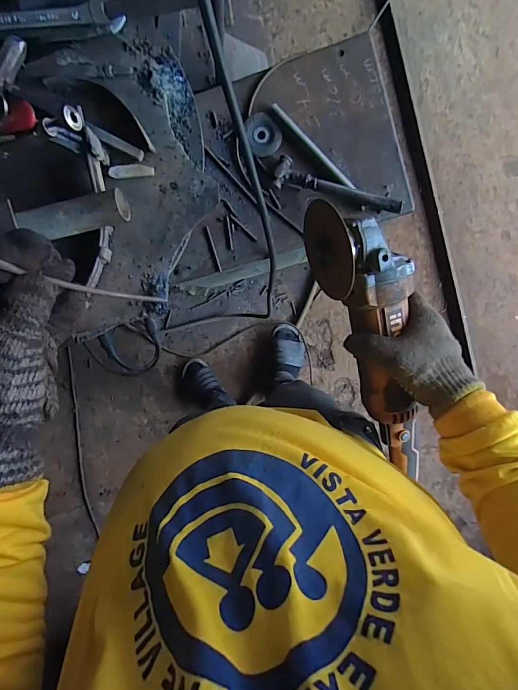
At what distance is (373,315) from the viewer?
0.407 meters

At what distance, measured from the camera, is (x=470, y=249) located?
121.8 centimetres

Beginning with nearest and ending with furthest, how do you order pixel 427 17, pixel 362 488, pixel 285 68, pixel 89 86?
pixel 362 488
pixel 89 86
pixel 285 68
pixel 427 17

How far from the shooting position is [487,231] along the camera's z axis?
3.995 feet

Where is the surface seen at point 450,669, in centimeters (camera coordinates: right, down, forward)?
(7.6, 12.9, 15.3)

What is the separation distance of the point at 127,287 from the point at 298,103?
51.4cm

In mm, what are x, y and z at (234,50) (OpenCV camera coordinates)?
(-65, -769, 998)

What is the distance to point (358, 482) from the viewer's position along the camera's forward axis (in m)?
0.270

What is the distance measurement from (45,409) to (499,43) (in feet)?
5.247

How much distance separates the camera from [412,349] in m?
0.387

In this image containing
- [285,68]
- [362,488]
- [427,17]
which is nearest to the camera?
[362,488]

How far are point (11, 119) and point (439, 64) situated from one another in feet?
4.426

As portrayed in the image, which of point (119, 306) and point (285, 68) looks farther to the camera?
point (285, 68)

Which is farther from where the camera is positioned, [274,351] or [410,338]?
[274,351]

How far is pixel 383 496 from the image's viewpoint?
0.866 feet

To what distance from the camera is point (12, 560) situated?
254 mm

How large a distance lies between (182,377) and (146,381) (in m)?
0.119

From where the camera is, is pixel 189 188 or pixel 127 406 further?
pixel 127 406

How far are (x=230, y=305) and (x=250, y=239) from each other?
540 millimetres

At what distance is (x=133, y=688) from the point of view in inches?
7.09

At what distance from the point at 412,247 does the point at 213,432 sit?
1127mm

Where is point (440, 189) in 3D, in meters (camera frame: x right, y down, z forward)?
(0.564, -0.483, 1.192)

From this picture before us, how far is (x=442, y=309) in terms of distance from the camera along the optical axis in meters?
1.245
